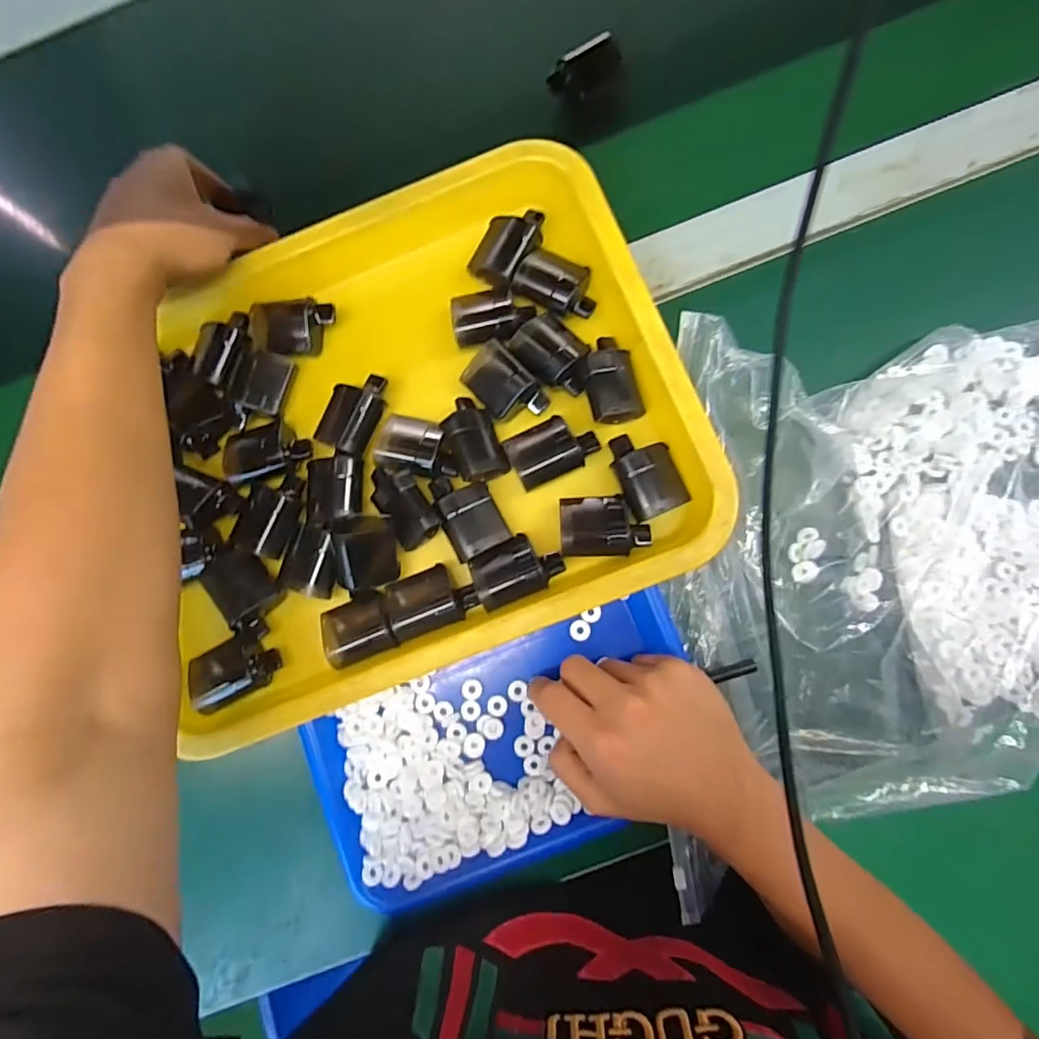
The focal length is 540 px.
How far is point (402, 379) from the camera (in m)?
0.335
